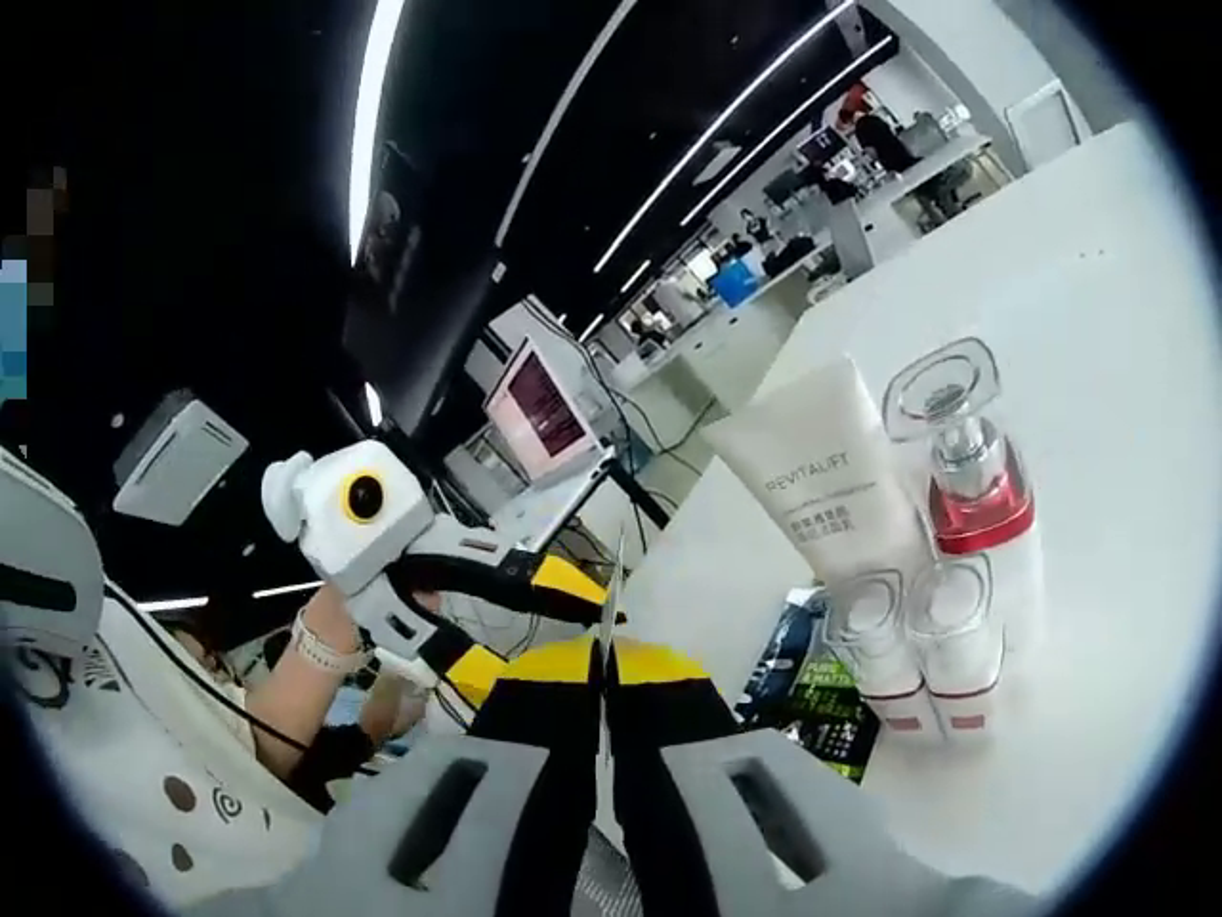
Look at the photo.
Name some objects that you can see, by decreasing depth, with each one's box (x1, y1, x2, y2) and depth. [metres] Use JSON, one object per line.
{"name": "blue box", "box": [710, 260, 760, 308], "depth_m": 2.446}
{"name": "black green packet", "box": [735, 588, 880, 783], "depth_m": 0.207}
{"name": "white cosmetic tube", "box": [703, 355, 934, 583], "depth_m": 0.110}

